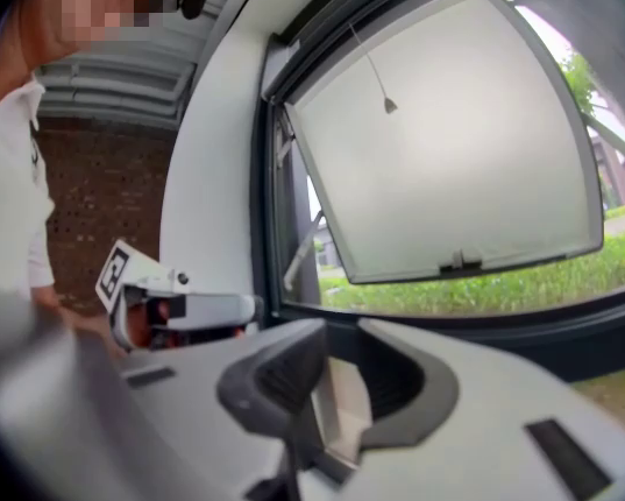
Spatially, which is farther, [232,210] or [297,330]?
[232,210]

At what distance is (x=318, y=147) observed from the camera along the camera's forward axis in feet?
1.99

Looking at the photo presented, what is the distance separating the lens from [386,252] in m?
0.56

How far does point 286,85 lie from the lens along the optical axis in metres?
0.46

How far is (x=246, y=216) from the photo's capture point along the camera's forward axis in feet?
1.75

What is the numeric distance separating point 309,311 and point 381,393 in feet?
1.09

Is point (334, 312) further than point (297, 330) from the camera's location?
Yes

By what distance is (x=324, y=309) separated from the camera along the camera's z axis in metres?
0.37

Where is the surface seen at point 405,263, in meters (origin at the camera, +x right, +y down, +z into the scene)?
(0.303, 0.048, 0.524)

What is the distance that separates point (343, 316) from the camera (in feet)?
1.04

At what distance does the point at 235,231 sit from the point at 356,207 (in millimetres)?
403

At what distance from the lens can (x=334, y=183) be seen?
2.016ft

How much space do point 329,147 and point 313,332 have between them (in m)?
0.64

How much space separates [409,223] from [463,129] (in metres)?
0.30

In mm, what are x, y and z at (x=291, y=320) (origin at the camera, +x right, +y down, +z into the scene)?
(-53, 172, 420)

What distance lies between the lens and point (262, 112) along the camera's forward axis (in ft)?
1.82

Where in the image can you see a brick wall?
[90, 189]

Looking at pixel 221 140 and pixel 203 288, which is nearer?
pixel 203 288
